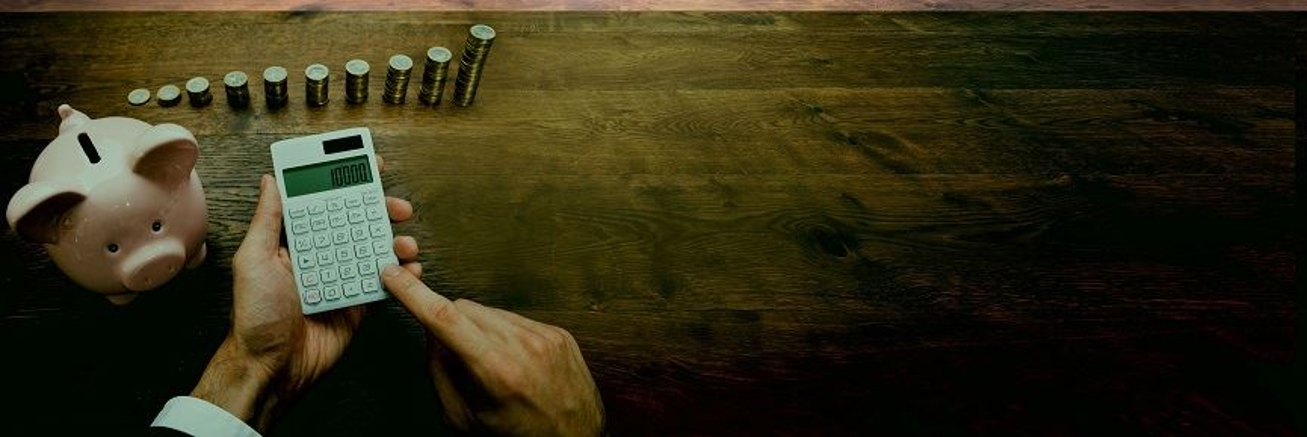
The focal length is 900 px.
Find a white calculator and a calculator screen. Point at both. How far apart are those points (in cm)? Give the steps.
White calculator: pixel (334, 218), depth ≈ 60.8 cm
Calculator screen: pixel (327, 176), depth ≈ 61.7 cm
Offset across the image ≈ 3.0 cm
Depth offset = 61.7 - 60.8 = 0.9 cm
Straight-line distance = sqrt(offset across the image^2 + depth offset^2) = sqrt(3.0^2 + 0.9^2) = 3.1 cm
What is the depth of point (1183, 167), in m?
0.815
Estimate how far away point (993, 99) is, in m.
0.848
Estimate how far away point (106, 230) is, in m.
0.505
